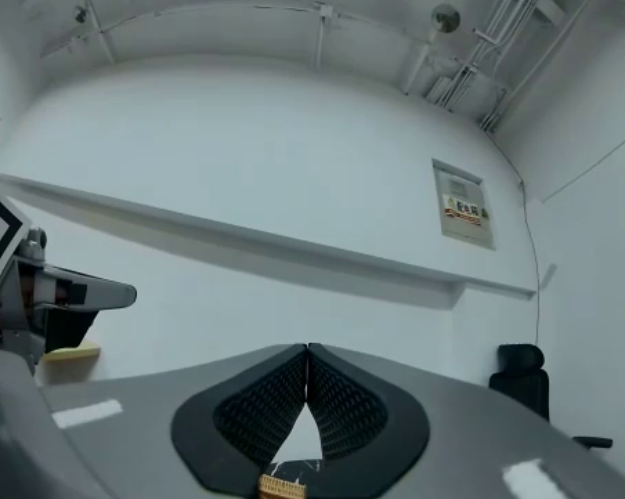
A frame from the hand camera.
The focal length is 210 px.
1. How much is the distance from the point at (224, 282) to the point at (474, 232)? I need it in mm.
~1396 mm
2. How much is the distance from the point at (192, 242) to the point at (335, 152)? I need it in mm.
~857 mm
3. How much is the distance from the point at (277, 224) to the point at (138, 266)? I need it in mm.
~731 mm
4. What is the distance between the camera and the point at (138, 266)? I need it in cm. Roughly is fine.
~84 cm
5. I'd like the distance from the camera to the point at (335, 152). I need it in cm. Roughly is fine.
~103 cm
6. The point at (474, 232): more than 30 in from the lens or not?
yes
